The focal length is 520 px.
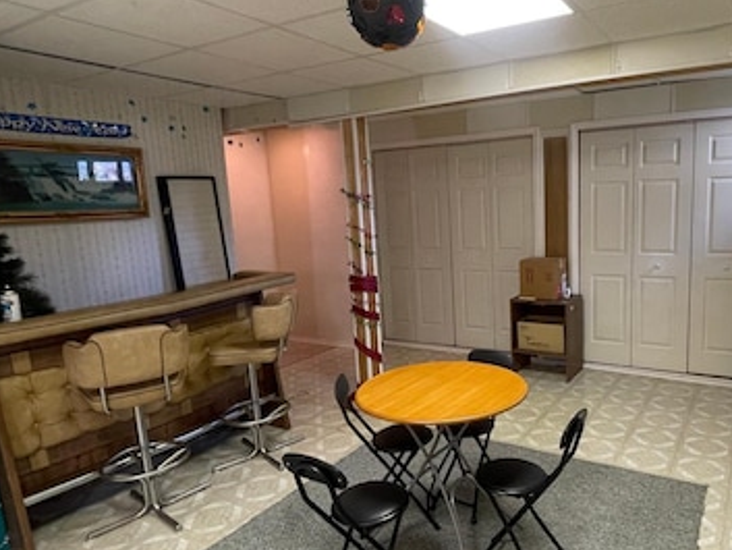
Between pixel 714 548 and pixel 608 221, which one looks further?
pixel 608 221

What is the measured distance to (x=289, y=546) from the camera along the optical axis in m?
2.70

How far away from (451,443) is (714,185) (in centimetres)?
337

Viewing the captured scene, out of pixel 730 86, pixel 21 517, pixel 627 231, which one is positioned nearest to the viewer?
pixel 21 517

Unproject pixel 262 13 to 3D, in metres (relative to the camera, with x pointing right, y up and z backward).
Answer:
(-0.46, 1.29, -2.80)

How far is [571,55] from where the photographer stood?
3.30 m

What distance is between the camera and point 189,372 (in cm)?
369

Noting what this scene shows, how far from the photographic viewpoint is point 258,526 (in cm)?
293

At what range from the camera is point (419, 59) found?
3597mm

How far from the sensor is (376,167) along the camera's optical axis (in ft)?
20.4

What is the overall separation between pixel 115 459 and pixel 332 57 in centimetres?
281

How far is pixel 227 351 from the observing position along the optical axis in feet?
11.9

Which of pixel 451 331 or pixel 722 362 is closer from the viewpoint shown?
pixel 722 362

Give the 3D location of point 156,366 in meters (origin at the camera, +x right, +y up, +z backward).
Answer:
(-1.05, -0.49, -3.06)

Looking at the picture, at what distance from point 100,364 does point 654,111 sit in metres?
4.37

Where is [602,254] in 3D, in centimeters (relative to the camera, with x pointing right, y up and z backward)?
(229, 20, -462)

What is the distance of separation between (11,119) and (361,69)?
7.89ft

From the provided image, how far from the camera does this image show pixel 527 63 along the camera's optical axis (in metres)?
3.50

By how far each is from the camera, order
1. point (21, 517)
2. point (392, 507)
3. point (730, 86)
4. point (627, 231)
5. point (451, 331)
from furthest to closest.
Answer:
point (451, 331) → point (627, 231) → point (730, 86) → point (21, 517) → point (392, 507)

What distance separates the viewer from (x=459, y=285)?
5.77 m

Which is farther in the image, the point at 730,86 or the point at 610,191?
the point at 610,191

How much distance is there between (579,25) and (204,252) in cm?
378

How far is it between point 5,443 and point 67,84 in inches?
106
